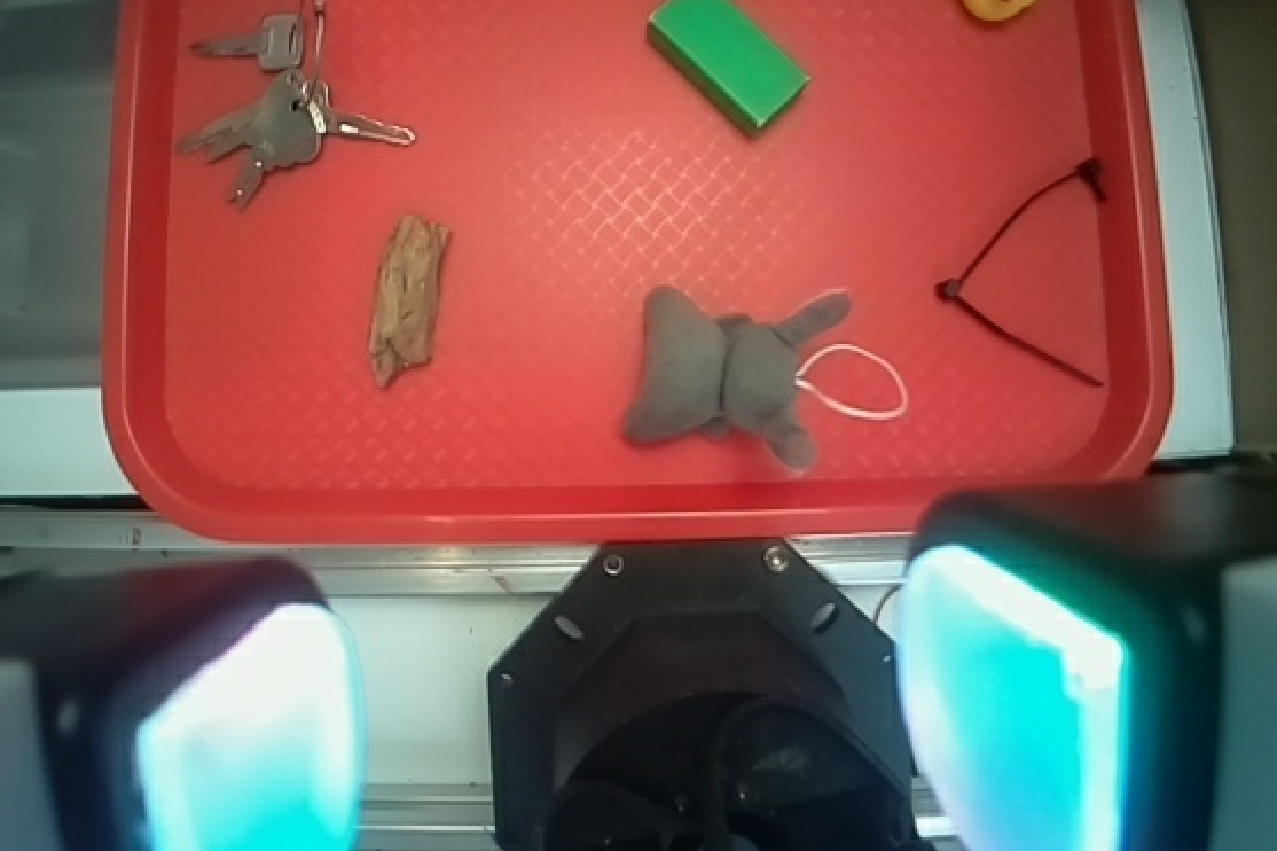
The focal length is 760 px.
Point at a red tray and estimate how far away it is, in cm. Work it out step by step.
Pixel: (629, 498)
Endpoints: (113, 171), (1152, 151)
Apparent span = sqrt((1152 - 113)**2 + (171 - 151)**2) = 1039 px
Real span ~ 42.0 cm
Depth = focal length * real span / apparent span = 760 * 42.0 / 1039 = 30.7 cm
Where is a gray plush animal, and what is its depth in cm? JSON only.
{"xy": [725, 372], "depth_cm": 26.9}
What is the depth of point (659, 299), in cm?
29.0
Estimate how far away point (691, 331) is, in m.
0.274
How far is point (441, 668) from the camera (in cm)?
29.2
